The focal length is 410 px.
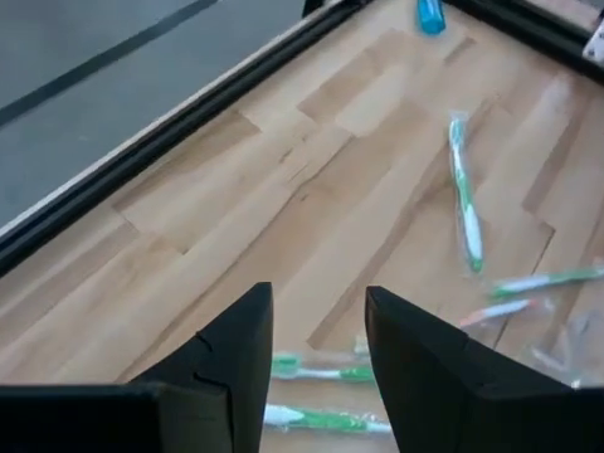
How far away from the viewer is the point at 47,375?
29.6 centimetres

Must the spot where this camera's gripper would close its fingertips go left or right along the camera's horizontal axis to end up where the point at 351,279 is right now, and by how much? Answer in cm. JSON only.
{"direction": "right", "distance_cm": 4.0}

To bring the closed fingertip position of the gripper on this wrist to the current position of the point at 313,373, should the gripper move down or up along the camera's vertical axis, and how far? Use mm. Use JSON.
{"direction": "down", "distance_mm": 96}

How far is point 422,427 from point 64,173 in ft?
5.401

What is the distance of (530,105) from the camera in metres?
0.531

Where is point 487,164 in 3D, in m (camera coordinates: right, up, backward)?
(0.209, 0.070, -0.470)

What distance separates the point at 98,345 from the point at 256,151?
0.238 meters

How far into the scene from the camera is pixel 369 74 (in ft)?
1.695

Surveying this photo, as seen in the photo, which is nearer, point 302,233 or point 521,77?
point 302,233

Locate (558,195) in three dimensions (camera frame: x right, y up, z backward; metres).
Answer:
(0.282, 0.034, -0.461)

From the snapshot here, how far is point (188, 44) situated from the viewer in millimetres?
1833

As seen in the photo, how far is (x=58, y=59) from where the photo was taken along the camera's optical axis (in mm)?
1695

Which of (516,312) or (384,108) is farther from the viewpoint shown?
(384,108)

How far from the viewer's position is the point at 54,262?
1.112 feet

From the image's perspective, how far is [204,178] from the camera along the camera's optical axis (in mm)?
405

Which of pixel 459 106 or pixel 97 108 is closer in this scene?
pixel 459 106

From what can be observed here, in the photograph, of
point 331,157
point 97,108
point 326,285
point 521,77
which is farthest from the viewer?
point 97,108

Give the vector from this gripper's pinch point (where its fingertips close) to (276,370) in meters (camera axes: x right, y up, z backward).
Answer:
(-0.025, -0.092, -0.204)

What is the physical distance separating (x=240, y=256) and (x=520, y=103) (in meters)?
0.413

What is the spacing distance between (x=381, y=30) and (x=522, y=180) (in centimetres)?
27.6

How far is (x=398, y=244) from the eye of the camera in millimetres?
400

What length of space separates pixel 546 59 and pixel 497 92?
12.0 cm

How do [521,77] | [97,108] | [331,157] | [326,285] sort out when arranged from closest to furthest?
[326,285] < [331,157] < [521,77] < [97,108]

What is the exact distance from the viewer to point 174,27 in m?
1.877

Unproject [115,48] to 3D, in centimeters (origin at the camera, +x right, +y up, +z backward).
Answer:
(-83.3, 79.2, -176.9)

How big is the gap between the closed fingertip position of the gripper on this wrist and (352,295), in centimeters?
26.3
